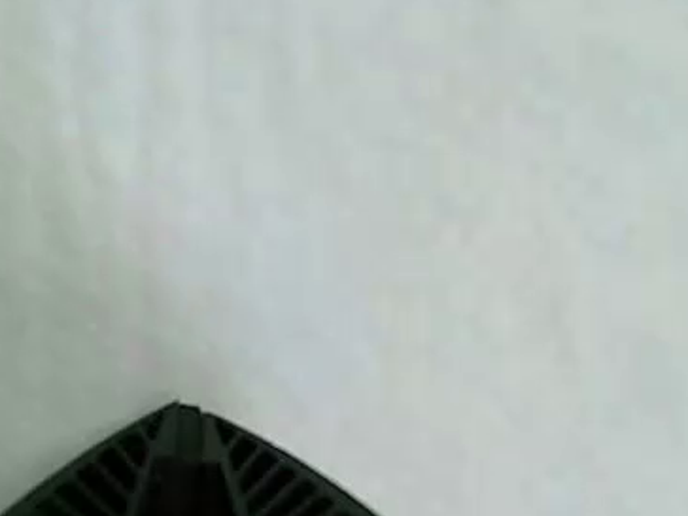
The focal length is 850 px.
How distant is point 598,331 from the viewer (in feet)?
0.41

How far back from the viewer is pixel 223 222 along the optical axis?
0.400 ft

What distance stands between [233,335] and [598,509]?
58 mm

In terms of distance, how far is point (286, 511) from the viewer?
10.4 cm

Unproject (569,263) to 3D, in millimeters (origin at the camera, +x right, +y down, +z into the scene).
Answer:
(31, 1, 123)

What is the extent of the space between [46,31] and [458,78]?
58 millimetres

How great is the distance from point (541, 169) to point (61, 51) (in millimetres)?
69

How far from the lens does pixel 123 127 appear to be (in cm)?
12.0

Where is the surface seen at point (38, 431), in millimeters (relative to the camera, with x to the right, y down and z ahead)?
(-47, 27, 125)

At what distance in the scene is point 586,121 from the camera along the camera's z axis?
0.12 m

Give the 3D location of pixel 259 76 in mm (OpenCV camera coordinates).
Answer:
(-12, -25, 120)

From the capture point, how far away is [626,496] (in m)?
0.13

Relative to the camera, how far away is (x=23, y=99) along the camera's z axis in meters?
0.12

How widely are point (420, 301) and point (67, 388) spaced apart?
54mm

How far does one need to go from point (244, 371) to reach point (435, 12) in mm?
56

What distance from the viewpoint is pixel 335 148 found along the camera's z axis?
12.1 cm

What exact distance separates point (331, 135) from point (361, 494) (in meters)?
0.05

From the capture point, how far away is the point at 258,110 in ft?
0.39
